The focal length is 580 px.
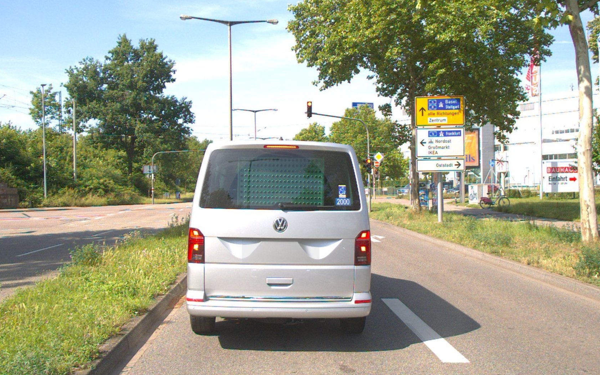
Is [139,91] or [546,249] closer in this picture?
[546,249]

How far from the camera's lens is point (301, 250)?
5400mm

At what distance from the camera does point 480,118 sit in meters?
27.3

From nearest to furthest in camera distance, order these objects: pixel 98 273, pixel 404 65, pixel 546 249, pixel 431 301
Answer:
pixel 431 301
pixel 98 273
pixel 546 249
pixel 404 65

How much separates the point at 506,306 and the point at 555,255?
4.59 metres

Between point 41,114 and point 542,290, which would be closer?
point 542,290

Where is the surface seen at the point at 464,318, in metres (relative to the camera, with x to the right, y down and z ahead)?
(1.96, 1.49, 6.95)

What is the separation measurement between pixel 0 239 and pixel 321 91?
46.3ft

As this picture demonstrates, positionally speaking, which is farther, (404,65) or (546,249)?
(404,65)

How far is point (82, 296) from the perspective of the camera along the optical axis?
21.6ft

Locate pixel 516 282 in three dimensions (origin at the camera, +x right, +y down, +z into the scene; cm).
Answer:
(364, 152, 978)

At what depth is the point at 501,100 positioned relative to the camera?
75.0ft

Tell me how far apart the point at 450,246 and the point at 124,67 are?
227 feet

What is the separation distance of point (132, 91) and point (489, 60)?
63452mm

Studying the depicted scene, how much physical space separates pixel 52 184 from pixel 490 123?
4117 cm

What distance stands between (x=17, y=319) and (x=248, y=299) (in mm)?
2224

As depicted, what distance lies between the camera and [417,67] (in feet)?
97.4

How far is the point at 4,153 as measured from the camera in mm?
50019

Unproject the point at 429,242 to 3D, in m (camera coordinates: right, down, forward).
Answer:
(3.89, 1.57, 17.48)

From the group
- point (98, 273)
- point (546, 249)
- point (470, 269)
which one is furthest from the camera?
point (546, 249)

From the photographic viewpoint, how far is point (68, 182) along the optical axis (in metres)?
53.8

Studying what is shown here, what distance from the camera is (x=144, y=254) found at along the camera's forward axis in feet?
34.1

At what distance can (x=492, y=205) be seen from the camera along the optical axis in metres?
36.0
